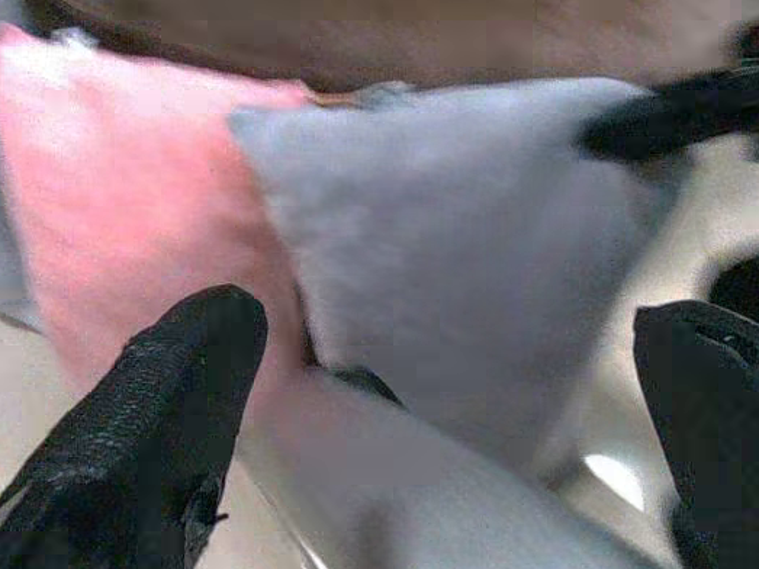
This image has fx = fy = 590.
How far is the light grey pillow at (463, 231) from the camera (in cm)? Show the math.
Real span ~ 26.9 cm
Endpoints: (236, 137), (615, 294)
Span in the image = sqrt((615 - 236)**2 + (294 - 137)**2) = 410 px
Depth = focal length * real span / span in the image = 590 * 26.9 / 410 = 38.7 cm
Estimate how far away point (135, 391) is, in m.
0.066
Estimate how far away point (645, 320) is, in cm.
10.1
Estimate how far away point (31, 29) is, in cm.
49.1
